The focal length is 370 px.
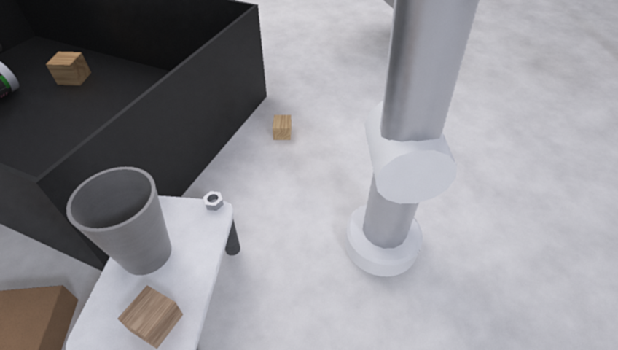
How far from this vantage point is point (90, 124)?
2.059ft

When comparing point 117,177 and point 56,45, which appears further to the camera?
point 56,45

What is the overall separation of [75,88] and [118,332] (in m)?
0.560

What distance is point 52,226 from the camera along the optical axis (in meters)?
0.391

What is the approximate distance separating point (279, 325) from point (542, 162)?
472 millimetres

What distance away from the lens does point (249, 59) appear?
0.589 meters

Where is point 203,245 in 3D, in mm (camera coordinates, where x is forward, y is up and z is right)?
(381, -73, -110)

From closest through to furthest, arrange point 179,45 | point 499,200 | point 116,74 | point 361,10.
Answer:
point 499,200, point 179,45, point 116,74, point 361,10

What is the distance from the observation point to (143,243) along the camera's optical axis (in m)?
0.318

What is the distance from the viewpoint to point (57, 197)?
1.108ft

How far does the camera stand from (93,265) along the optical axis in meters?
0.439

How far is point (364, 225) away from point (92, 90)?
0.587 metres

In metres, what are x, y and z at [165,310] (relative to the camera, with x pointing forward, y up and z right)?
(0.306, -0.113, -0.120)

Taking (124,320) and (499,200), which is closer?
(124,320)

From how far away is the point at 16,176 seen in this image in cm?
32.5

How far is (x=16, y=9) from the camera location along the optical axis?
2.589 ft

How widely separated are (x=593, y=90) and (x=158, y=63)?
2.818 feet
